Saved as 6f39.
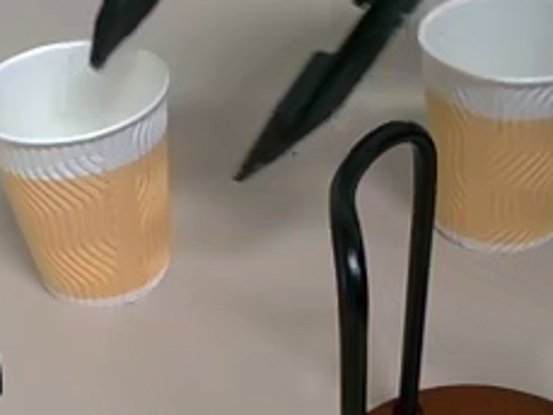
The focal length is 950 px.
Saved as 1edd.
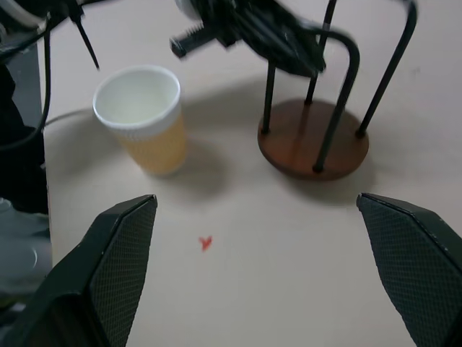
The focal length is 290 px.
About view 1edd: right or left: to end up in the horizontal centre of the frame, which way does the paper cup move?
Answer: right
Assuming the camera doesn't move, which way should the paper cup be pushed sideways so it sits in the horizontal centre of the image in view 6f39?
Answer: right
